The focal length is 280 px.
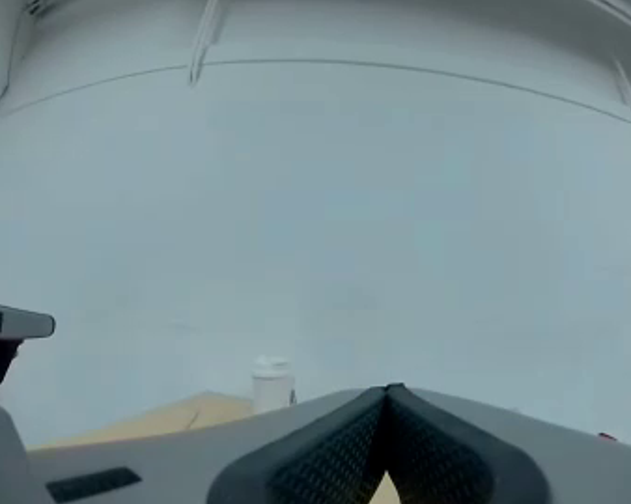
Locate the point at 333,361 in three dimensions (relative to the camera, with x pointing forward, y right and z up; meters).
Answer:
(0.931, 0.051, -0.371)

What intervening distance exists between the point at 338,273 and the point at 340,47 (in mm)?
1066

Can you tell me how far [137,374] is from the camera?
3.230 ft

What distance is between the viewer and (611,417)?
2.403 ft

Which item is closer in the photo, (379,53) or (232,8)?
(379,53)

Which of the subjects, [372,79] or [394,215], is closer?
[394,215]

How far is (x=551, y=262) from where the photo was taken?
2.982ft

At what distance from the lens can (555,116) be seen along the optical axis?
40.47 inches

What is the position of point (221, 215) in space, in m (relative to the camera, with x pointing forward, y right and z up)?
(1.067, -0.354, 0.134)

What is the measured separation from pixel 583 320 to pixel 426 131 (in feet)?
3.558

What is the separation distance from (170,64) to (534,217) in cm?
184.5

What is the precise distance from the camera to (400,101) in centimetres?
109.7

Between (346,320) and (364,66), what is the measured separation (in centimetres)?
111.1

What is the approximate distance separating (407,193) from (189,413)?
1.018 meters

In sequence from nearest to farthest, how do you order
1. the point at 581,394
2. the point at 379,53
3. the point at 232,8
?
1. the point at 581,394
2. the point at 379,53
3. the point at 232,8

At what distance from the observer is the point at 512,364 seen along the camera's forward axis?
2.811ft

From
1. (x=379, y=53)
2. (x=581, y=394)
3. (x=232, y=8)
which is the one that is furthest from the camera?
(x=232, y=8)

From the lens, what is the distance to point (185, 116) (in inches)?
46.04

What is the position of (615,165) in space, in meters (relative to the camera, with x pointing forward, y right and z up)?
(0.946, 1.584, 0.491)

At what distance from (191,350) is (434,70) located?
61.84 inches

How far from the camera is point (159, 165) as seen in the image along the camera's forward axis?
3.725ft

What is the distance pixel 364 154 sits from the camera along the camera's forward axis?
1061 mm

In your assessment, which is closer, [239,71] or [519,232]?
[519,232]
